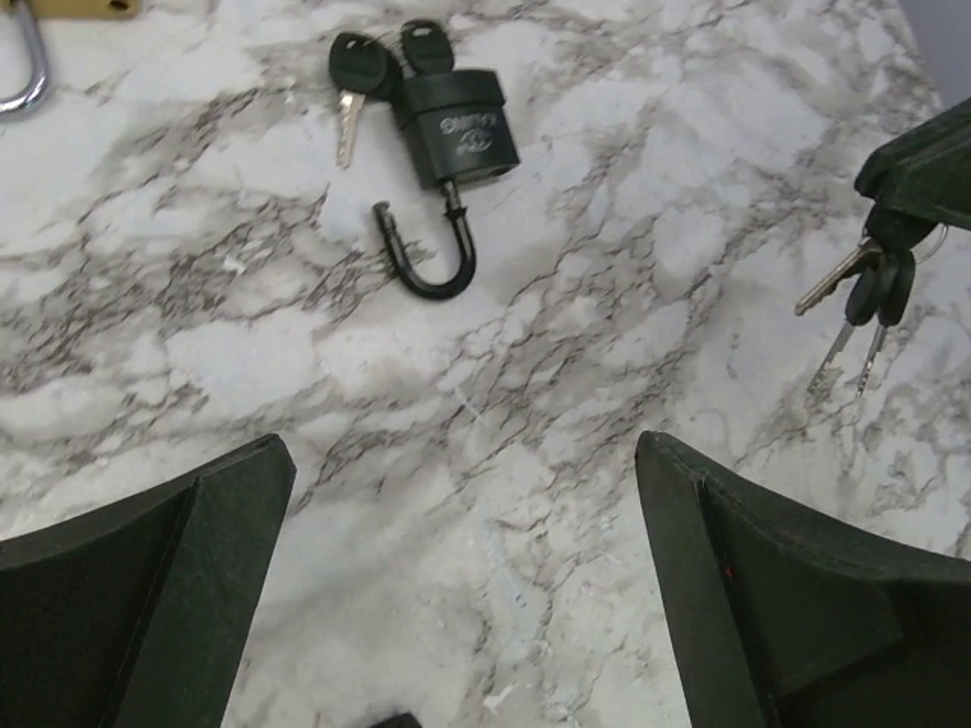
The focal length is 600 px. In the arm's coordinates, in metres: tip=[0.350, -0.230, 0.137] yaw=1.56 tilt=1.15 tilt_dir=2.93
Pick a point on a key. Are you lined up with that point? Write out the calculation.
Key: pixel (895, 304)
Going straight down, the gripper lands at: (353, 475)
Error right in the picture ≈ 0.132 m
Error up in the picture ≈ 0.046 m
Picture right, in the arm's axes = (cos(yaw), sin(yaw)) = (cos(1.56), sin(1.56)) = (0.011, 1.000)
Picture up, in the arm's axes = (-sin(yaw), cos(yaw)) = (-1.000, 0.011)
Move = error right × picture right + error up × picture up = 0.132 × (0.011, 1.000) + 0.046 × (-1.000, 0.011) = (-0.045, 0.133) m
Target = tip + move = (0.350, -0.230) + (-0.045, 0.133) = (0.305, -0.097) m
Distance to move = √((-0.045)² + 0.133²) = 0.140 m
Lined up (within 0.02 m)? 0.140 ≥ 0.02, so no
